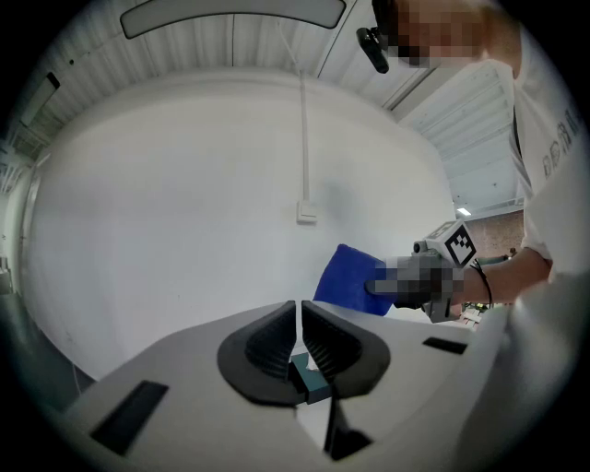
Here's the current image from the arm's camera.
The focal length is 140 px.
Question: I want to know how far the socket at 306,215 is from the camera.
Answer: around 54.3 cm

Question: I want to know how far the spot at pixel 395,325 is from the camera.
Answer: around 6.0 cm

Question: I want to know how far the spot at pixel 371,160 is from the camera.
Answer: around 75.2 cm

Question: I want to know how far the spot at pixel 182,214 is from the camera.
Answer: around 46.0 cm

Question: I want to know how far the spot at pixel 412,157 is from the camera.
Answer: around 93.5 cm

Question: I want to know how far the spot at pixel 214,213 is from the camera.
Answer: around 49.4 cm

